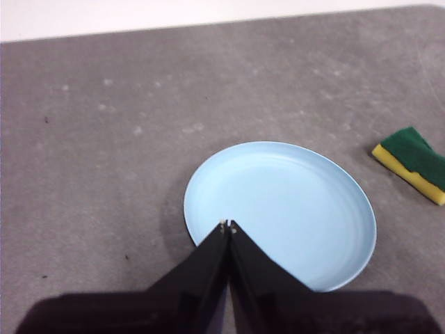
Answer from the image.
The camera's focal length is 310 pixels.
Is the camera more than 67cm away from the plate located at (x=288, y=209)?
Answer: Nope
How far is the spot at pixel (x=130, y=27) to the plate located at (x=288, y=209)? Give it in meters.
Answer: 0.550m
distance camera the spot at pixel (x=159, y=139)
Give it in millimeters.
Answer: 445mm
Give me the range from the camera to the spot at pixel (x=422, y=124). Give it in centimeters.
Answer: 51.9cm
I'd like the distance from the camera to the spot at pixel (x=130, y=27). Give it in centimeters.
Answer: 68.5cm
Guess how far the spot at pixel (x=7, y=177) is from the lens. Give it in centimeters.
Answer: 37.9cm
